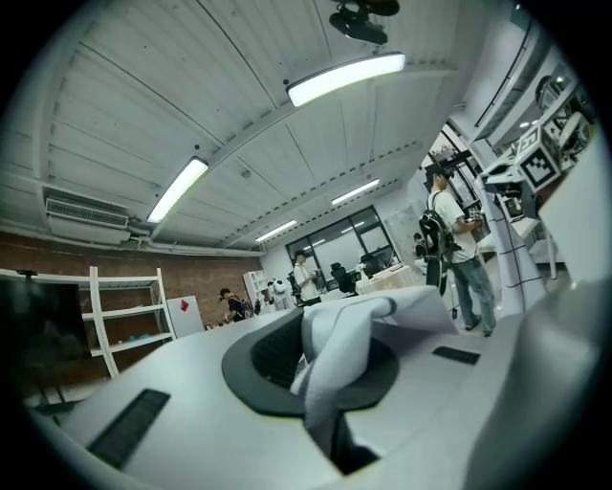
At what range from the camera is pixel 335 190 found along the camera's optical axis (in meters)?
3.436

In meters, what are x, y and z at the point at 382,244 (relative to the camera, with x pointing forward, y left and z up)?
(4.249, -2.556, -0.152)

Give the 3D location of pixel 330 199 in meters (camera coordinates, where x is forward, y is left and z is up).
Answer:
(3.835, -0.755, 1.107)

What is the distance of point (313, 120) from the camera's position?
1450 millimetres

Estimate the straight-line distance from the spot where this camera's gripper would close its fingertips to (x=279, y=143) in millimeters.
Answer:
2021

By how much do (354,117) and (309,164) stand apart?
98.6cm

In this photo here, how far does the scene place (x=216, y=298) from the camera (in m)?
2.979

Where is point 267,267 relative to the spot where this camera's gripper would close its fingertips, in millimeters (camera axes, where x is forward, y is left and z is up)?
(4960, 1294, -950)

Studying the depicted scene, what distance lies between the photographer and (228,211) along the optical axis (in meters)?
2.586

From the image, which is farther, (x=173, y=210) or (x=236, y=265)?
(x=236, y=265)

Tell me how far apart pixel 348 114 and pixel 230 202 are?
2.278 meters

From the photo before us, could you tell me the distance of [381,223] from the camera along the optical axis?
4317 millimetres

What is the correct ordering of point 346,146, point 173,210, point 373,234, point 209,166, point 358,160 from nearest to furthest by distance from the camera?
point 209,166
point 173,210
point 346,146
point 358,160
point 373,234

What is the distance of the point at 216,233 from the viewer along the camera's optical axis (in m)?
3.105

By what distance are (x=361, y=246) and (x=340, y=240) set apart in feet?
2.330

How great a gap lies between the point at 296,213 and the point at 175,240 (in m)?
3.064

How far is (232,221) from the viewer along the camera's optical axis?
296.9 cm

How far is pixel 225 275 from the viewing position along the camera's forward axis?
3.529 meters

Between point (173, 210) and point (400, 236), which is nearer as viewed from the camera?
point (173, 210)

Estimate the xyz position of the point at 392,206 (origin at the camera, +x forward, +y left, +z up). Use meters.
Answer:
(4.215, -2.937, 1.100)

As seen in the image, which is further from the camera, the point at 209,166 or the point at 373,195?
the point at 373,195

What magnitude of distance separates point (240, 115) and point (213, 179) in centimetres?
97.3

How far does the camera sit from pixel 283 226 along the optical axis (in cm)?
339.1

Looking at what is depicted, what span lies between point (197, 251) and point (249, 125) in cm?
265.5

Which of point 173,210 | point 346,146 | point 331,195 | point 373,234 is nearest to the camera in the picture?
point 173,210

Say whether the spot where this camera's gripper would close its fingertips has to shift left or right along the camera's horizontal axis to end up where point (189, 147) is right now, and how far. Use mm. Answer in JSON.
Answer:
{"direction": "left", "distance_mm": 1221}

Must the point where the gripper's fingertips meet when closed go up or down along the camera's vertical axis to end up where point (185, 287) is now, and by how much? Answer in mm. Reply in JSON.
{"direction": "down", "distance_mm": 924}
